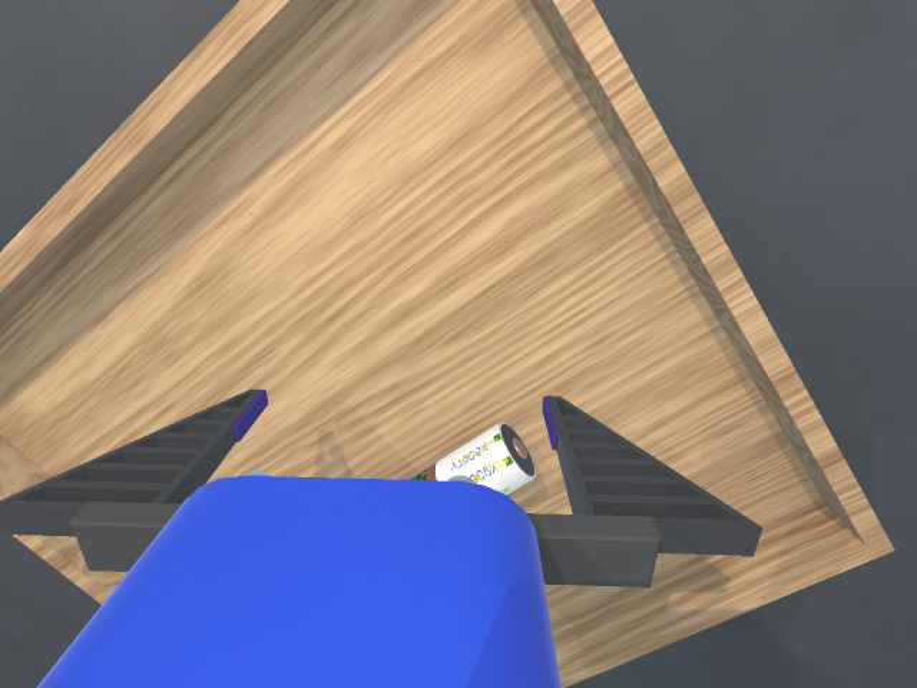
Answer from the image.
Query: Specify the displacement of the fingertips to the point at (542, 232), resolved along the gripper's left-right, up-down and forward-back axes. Round it.
Result: Approximately 0.04 metres to the right, 0.04 metres up and 0.02 metres forward.
Query: What is the separation between the fingertips and the tray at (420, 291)? Round it.
Result: About 0.04 metres from the tray.
Query: Sideways adjustment for the point at (446, 250)? Round it.
Result: It comes to 0.01 metres to the right.
Query: How far away is the point at (453, 321) from the hand's fingertips? Round it.
Result: Close to 0.03 metres.
